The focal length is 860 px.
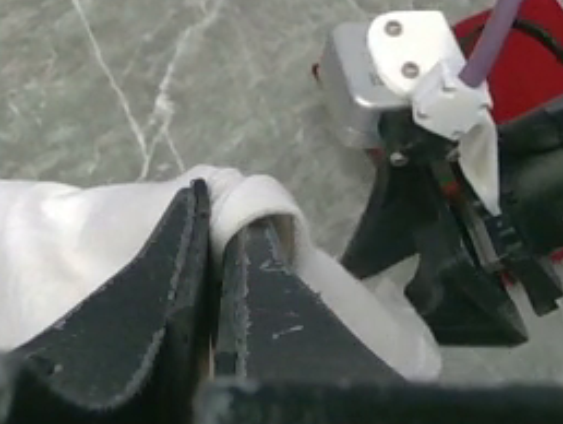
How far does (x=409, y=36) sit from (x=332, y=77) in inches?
1.18

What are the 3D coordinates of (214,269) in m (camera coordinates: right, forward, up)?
(-0.009, 0.118, -0.008)

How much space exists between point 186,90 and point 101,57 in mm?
70

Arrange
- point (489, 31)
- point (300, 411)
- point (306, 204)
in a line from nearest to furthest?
1. point (300, 411)
2. point (489, 31)
3. point (306, 204)

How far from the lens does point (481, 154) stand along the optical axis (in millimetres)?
302

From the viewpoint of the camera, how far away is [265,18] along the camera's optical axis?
691mm

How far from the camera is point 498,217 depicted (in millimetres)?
318

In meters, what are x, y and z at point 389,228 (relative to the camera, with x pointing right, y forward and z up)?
(0.049, 0.398, -0.007)

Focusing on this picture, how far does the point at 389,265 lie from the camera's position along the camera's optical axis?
41.8 cm

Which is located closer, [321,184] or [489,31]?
[489,31]

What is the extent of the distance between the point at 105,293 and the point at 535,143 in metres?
0.27

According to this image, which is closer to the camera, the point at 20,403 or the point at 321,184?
the point at 20,403

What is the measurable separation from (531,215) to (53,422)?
0.31m

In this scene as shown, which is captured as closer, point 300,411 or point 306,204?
point 300,411

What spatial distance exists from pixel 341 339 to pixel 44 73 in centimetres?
57.4

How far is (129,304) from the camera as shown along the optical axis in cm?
9.6

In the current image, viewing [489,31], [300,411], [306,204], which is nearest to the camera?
[300,411]

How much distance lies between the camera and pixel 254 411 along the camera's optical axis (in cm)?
3.4

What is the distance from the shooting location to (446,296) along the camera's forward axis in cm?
34.8

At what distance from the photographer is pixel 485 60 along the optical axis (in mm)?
277

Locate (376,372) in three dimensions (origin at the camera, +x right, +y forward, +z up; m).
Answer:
(0.009, 0.081, -0.015)

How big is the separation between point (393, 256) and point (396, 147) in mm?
129

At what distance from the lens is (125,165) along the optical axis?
594mm
